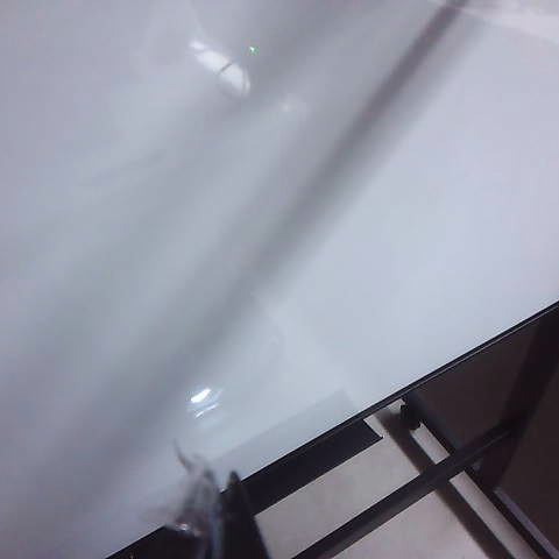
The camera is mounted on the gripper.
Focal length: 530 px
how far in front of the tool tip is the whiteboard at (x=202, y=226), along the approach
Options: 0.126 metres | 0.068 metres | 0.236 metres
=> 0.236 metres
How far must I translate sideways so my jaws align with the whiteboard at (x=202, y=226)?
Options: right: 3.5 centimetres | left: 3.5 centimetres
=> left: 3.5 centimetres
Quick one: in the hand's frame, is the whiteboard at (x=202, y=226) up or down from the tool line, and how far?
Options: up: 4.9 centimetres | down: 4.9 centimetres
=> down: 4.9 centimetres
